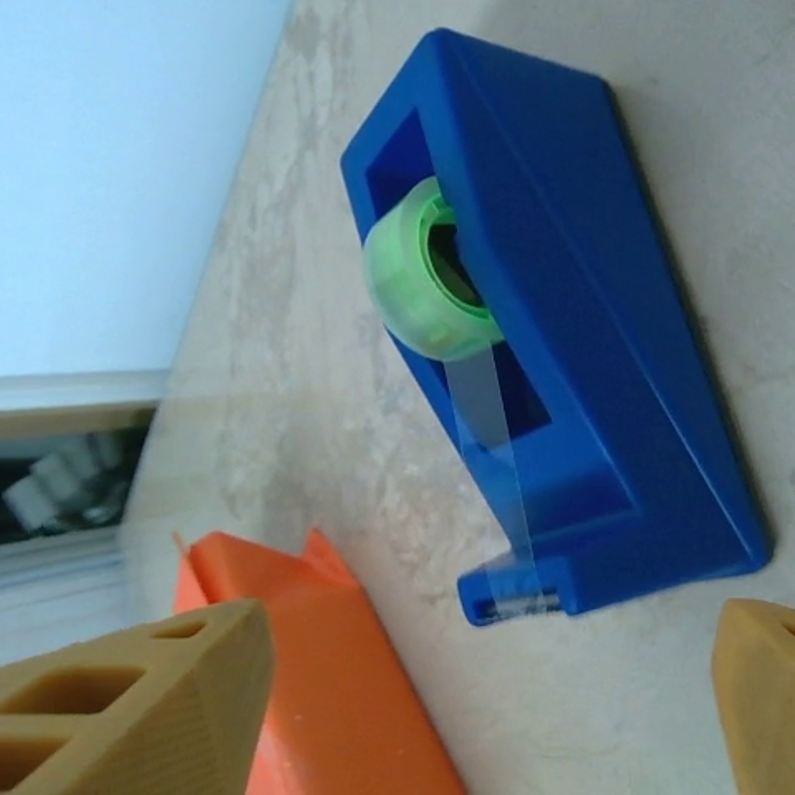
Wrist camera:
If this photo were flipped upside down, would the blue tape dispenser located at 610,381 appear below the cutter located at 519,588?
Yes.

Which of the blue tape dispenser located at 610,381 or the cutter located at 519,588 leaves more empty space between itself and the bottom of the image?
The blue tape dispenser.

